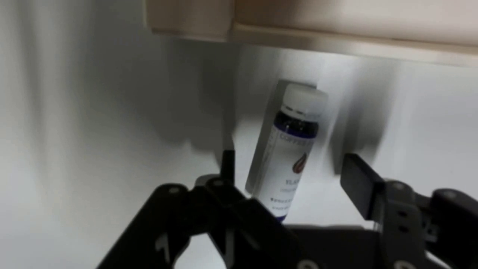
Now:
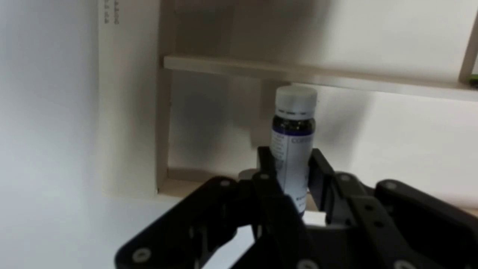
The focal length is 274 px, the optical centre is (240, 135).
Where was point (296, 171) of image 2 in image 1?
moved
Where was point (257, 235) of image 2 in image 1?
on the gripper
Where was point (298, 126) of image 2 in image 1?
moved
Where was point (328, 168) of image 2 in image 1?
on the gripper
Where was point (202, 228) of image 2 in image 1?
on the gripper
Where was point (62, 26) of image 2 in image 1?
out of view
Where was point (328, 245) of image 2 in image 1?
on the gripper
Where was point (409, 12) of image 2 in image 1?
out of view
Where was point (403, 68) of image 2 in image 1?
out of view
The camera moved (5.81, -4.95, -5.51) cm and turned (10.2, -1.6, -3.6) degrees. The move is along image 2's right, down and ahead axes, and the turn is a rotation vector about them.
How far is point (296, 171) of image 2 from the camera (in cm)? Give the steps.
Same point in image 1: it moved, so can't triangulate
Depth by eye ~ 15.1 cm
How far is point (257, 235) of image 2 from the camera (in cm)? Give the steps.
Same point in image 1: it moves with the camera, so can't triangulate
Depth by eye ~ 11.1 cm
